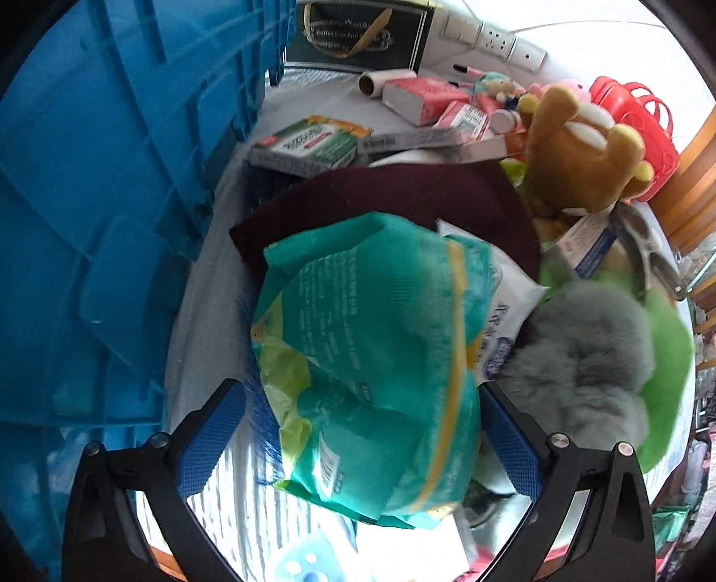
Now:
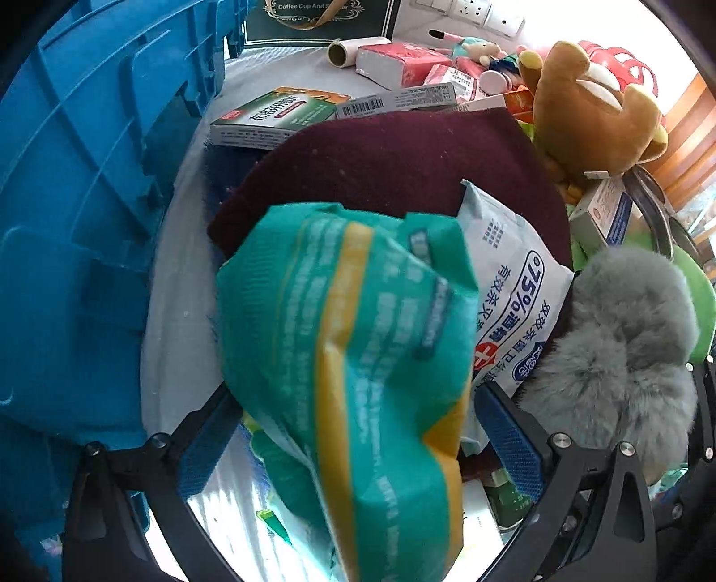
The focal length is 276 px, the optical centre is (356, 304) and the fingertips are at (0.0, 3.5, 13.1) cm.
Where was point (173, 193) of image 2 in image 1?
[214, 199]
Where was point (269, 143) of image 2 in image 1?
[297, 170]
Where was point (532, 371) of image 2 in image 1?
[496, 372]
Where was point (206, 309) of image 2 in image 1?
[234, 295]
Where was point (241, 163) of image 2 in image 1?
[275, 182]
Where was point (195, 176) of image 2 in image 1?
[234, 188]
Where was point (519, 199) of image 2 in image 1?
[496, 235]
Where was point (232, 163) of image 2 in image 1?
[267, 182]
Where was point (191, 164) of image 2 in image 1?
[231, 177]
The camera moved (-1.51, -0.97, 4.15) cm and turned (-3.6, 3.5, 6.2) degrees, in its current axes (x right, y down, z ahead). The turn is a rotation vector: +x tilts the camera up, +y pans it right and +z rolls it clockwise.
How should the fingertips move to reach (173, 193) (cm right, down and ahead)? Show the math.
Match in image 1: (214, 199)
Lens distortion: too large to triangulate
Depth ≈ 18.5 cm
Right of the camera ≈ -15.8 cm
Down from the camera ≈ -9.7 cm
From the fingertips = (right, down, depth) - fingertips = (-15.8, -9.7, 18.5) - (0.0, 3.5, 13.1) = (-15.8, -13.2, 5.4) cm
Would the fingertips close on that exact spot? no
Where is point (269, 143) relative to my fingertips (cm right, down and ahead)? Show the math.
Match in image 1: (297, 170)
Lens distortion: too large to triangulate
Depth ≈ 16.5 cm
Right of the camera ≈ -6.2 cm
Down from the camera ≈ -11.6 cm
From the fingertips = (right, down, depth) - fingertips = (-6.2, -11.6, 16.5) - (0.0, 3.5, 13.1) = (-6.2, -15.1, 3.4) cm
Would the fingertips close on that exact spot? no
